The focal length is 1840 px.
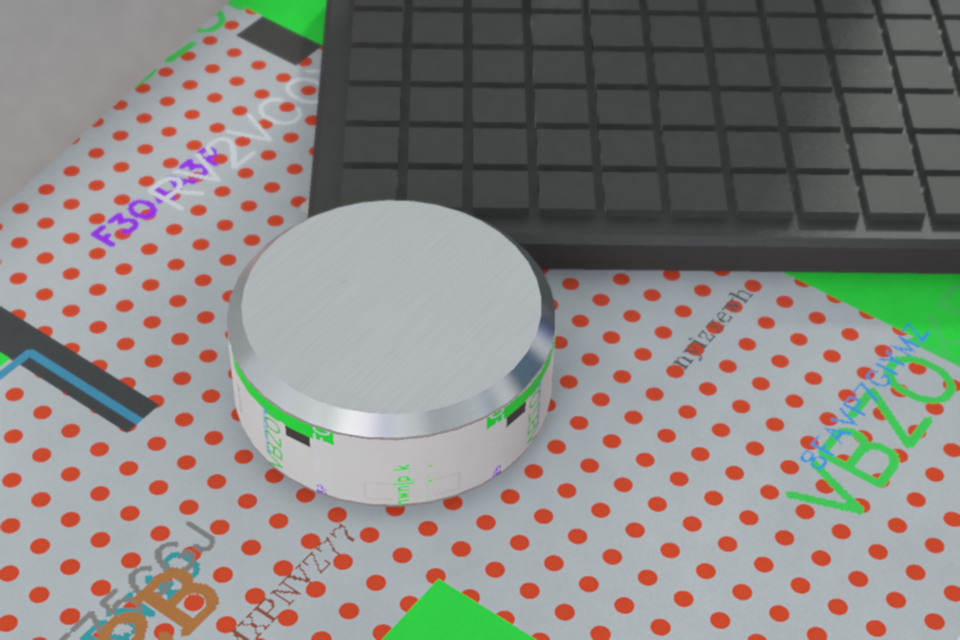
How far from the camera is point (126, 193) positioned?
550mm

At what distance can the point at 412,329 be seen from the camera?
46.5cm

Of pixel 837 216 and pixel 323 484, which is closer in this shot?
pixel 323 484

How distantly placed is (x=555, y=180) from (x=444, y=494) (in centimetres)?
11.3

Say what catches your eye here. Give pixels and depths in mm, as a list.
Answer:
- can (392, 352): 460 mm

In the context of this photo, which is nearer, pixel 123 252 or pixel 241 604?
pixel 241 604

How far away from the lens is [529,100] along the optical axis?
563 millimetres

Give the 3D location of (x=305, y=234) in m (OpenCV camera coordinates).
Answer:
(-0.046, -0.023, 0.489)

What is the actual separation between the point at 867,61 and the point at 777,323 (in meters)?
0.106

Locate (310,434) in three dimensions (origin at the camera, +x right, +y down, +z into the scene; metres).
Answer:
(-0.042, 0.028, 0.451)

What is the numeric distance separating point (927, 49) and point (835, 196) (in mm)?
80

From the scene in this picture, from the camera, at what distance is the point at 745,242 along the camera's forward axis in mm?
523

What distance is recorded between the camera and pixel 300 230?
490 millimetres

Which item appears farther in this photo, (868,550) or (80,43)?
(80,43)

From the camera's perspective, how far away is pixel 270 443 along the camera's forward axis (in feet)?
1.530

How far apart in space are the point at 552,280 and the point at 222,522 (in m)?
0.124

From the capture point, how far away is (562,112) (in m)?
0.555

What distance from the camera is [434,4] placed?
0.591m
